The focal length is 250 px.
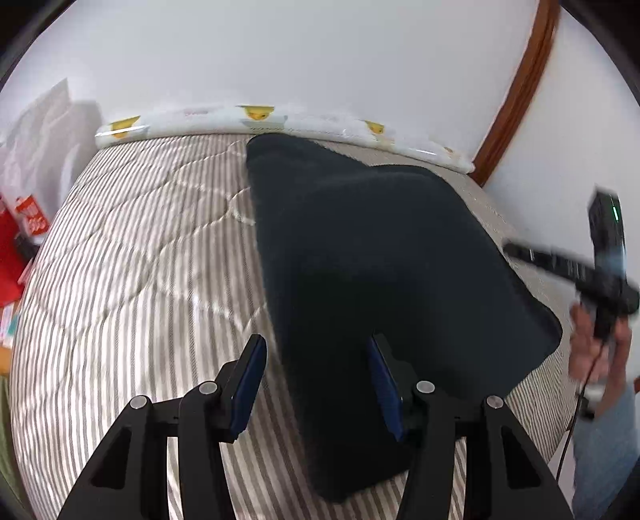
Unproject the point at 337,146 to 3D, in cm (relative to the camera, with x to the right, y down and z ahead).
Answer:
(3.9, -23.5, 40.2)

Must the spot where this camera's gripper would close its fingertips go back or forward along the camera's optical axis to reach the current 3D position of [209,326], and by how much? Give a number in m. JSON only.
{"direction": "forward", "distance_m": 0.033}

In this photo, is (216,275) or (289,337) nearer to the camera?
(289,337)

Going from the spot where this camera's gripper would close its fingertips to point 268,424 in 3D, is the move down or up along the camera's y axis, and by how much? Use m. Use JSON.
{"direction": "down", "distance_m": 0.058}

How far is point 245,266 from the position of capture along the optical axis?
0.203m

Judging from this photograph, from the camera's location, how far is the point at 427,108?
0.448 metres

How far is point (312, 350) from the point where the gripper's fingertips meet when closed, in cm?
1.0

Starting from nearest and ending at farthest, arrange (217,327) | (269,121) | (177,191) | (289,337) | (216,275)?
(289,337) < (217,327) < (216,275) < (177,191) < (269,121)

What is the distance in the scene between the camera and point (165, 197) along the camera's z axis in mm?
229

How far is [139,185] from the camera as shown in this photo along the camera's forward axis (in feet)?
0.757

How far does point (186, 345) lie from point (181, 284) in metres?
0.052

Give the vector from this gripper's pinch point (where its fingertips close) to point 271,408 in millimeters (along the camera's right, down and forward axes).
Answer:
(-28, 50, 10)

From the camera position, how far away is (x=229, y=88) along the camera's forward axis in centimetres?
32.4

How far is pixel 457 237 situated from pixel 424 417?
0.192 meters

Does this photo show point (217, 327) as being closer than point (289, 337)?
No

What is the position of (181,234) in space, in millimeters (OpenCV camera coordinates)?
(-125, -39, 205)

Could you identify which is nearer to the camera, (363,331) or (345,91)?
(363,331)

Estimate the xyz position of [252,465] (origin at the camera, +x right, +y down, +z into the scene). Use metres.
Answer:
(-0.038, 0.115, 0.114)

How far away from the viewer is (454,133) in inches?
20.45

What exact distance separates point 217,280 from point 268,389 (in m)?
0.094

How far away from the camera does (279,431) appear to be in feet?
0.434

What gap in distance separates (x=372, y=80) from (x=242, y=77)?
25.7 cm

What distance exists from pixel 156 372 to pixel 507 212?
909 millimetres

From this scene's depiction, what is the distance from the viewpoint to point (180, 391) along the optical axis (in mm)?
130

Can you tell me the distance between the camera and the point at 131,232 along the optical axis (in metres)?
0.191

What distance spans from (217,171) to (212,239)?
12.1 cm

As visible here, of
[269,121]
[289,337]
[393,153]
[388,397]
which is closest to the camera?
[388,397]
